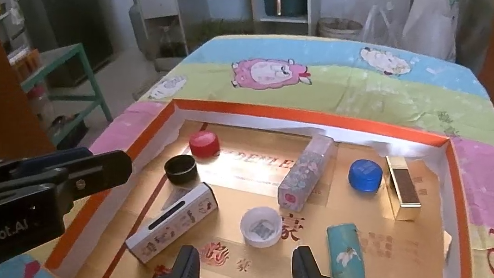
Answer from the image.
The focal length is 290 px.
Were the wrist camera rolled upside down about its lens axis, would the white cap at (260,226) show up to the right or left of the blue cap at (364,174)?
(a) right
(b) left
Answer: a
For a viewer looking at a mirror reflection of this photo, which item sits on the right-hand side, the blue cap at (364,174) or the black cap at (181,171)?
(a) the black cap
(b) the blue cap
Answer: a
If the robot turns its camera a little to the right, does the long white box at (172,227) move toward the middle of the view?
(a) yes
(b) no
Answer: b
